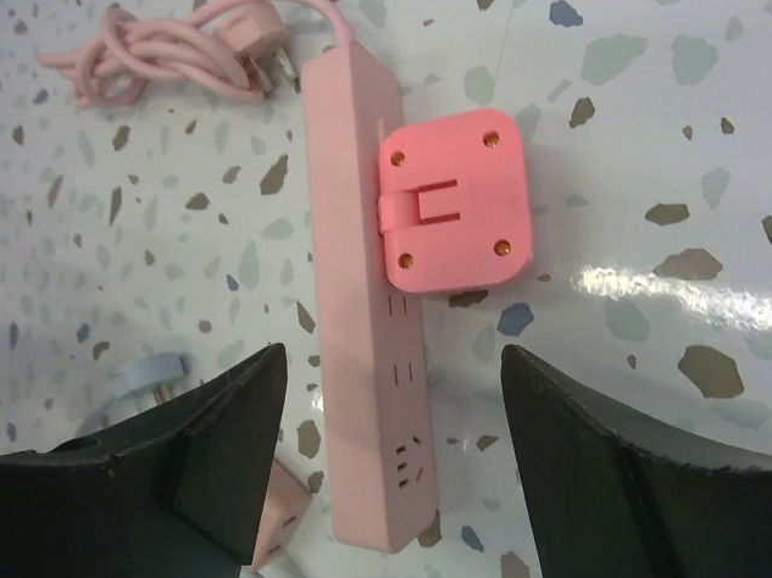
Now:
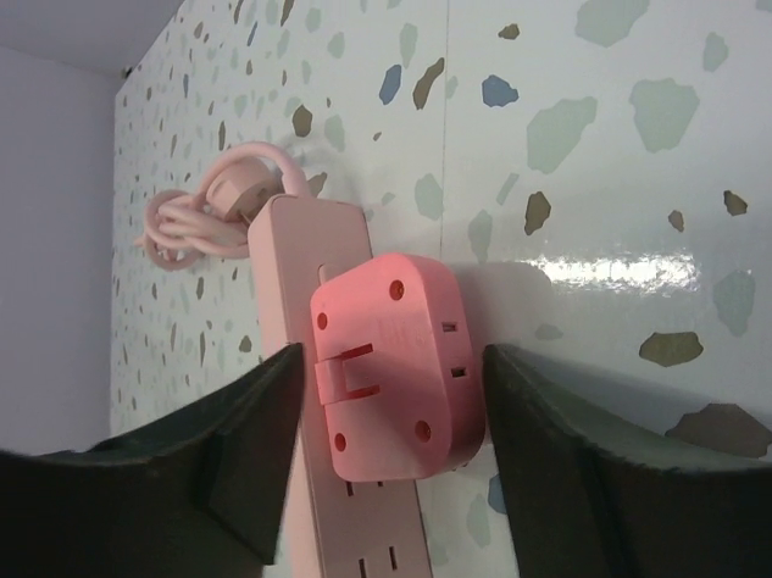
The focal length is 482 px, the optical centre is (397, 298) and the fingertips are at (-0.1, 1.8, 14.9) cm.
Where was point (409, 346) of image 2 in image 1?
[497, 185]
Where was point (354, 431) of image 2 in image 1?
[423, 250]
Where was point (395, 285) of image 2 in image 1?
[490, 135]
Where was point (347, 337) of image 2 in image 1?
[428, 173]
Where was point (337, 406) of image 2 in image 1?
[405, 231]
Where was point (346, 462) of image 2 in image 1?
[408, 275]
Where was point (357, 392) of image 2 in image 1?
[433, 218]
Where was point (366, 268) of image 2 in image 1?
[457, 118]
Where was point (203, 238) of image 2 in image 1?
[204, 69]
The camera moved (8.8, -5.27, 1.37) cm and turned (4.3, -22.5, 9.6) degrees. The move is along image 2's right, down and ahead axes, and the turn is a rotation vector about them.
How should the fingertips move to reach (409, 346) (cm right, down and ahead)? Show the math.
Same point in image 1: (497, 185)
Lens distortion: small
With the camera's turn undone = (497, 185) rotated by (-4.3, 22.5, -9.6) degrees = (697, 172)
Parallax in x = 697 − 409 = 288 px
Pixels from centre = 697 − 397 = 300 px
Depth = (focal length × move right − pixels from centre × move ahead) / parallax = (482 × 8.8 − 300 × 1.37) / 288 = (4241.6 − 411) / 288 = 3830.6 / 288 = 13.3 cm
Right of the camera = (x − centre x) × depth / focal length = (409 − 397) × 13.3 / 482 = 0.3 cm
Down from the camera = (y − centre y) × depth / focal length = (346 − 298) × 13.3 / 482 = 1.3 cm
Offset = (right, down, depth) − fingertips = (0.3, 1.3, 13.3) − (-0.1, 1.8, 14.9) = (0.4, -0.5, -1.6) cm
Is that point where the fingertips would close? maybe
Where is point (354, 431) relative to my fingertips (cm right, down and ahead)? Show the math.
Same point in image 1: (423, 250)
Lens distortion: small
With the camera's turn undone = (423, 250) rotated by (-4.3, 22.5, -9.6) degrees = (620, 263)
Parallax in x = 620 − 354 = 266 px
Pixels from centre = 620 − 397 = 223 px
Depth = (focal length × move right − pixels from centre × move ahead) / parallax = (482 × 8.8 − 223 × 1.37) / 266 = (4241.6 − 305.51) / 266 = 3936.09 / 266 = 14.8 cm
Right of the camera = (x − centre x) × depth / focal length = (354 − 397) × 14.8 / 482 = -1.3 cm
Down from the camera = (y − centre y) × depth / focal length = (431 − 298) × 14.8 / 482 = 4.1 cm
Offset = (right, down, depth) − fingertips = (-1.3, 4.1, 14.8) − (-0.1, 1.8, 14.9) = (-1.2, 2.3, -0.1) cm
Is that point where the fingertips would close? maybe
